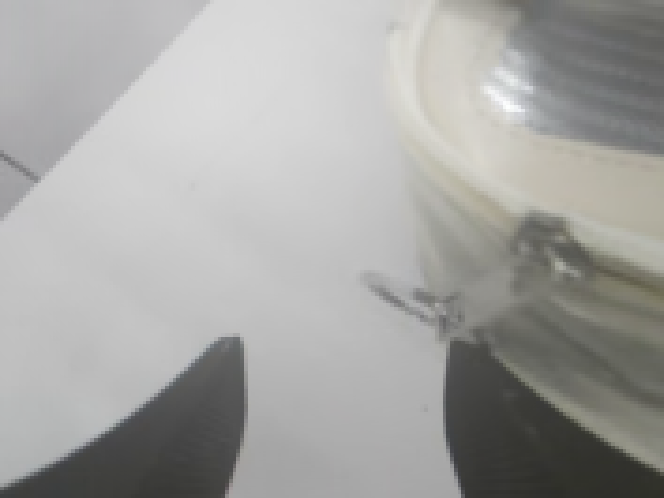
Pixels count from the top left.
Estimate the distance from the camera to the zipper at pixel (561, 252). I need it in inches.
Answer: 3.3 inches
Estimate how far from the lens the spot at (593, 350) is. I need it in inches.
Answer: 4.3 inches
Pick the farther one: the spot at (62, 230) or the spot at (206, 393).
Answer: The spot at (62, 230)
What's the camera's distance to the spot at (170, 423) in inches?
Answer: 3.2 inches
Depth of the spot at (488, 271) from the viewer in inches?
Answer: 4.1 inches
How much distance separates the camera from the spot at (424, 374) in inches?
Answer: 8.4 inches
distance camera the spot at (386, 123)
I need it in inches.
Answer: 11.0 inches
